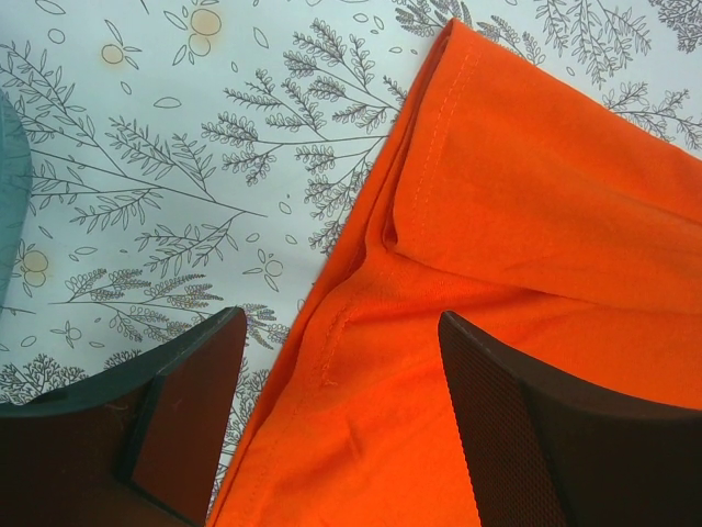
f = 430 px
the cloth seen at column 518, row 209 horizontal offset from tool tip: right 0.089 metres
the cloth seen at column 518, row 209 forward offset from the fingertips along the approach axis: 0.079 metres
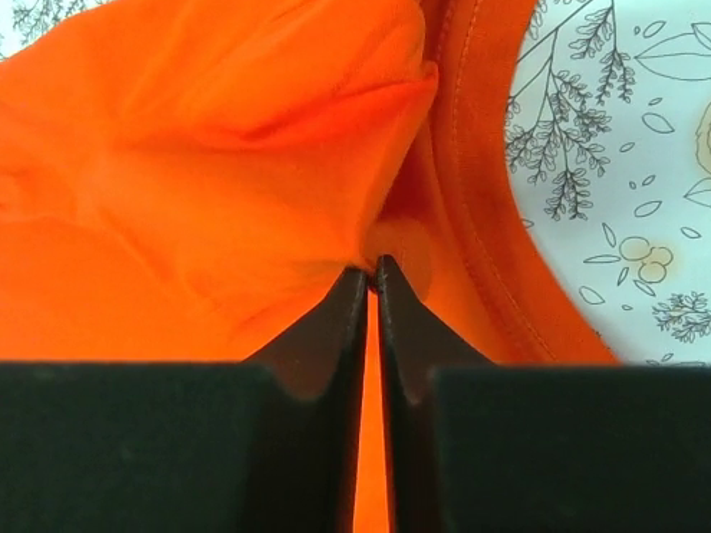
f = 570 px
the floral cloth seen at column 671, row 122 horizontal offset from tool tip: right 0.092 metres
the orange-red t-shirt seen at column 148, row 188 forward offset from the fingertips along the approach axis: 0.064 metres
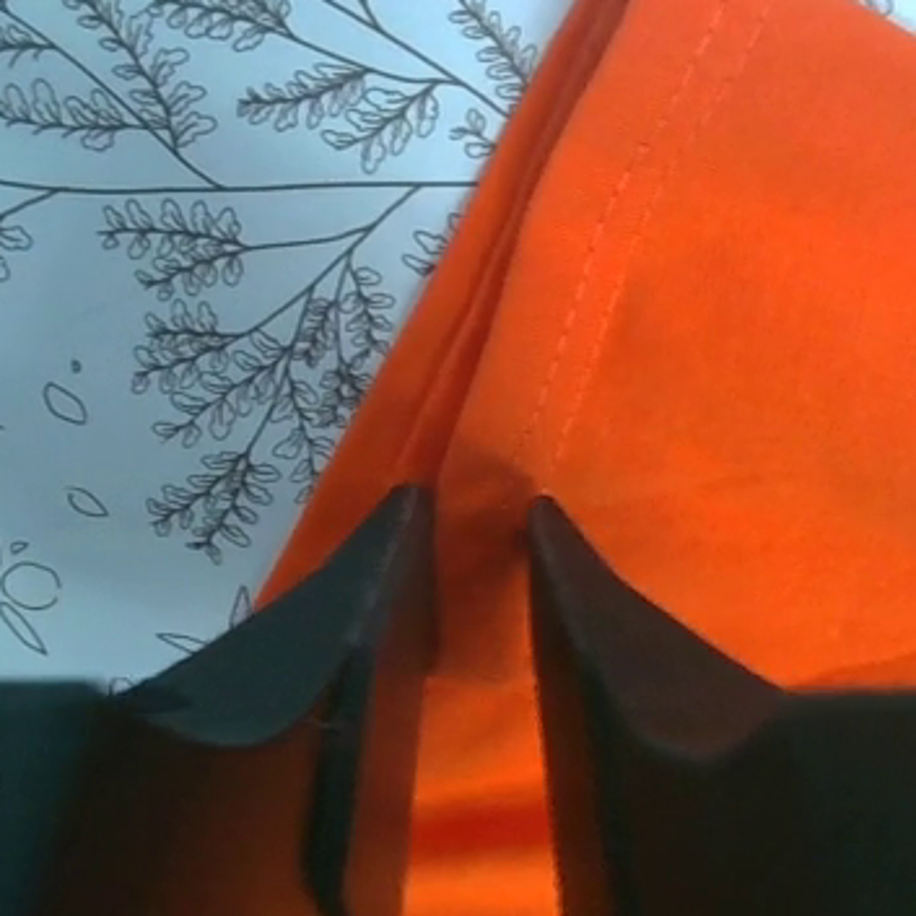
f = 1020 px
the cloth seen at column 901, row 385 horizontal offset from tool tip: right 0.063 metres
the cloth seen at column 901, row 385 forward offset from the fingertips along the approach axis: 0.014 metres
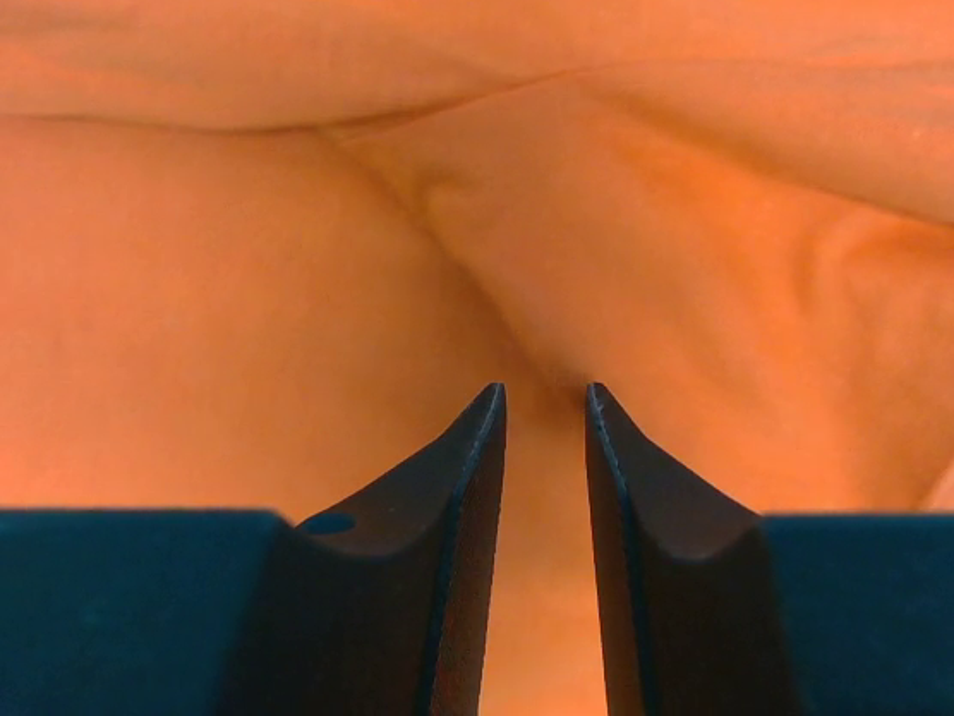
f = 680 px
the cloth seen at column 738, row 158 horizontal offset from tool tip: right 0.045 metres
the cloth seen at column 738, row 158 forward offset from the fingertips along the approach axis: 0.046 metres
